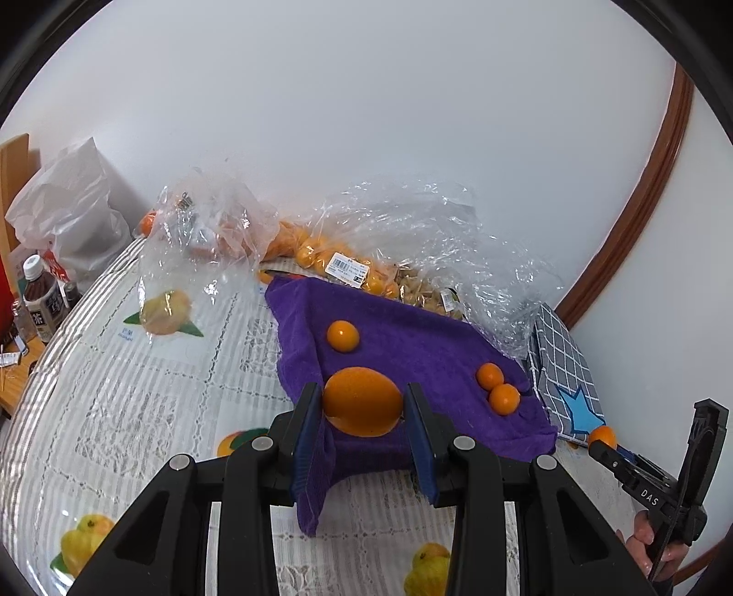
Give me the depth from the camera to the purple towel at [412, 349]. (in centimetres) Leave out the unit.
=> 36
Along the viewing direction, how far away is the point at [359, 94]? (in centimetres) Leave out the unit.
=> 33
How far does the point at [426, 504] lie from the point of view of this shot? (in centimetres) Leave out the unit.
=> 20
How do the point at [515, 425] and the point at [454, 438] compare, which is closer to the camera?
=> point at [454, 438]
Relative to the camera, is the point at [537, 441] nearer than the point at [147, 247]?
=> no
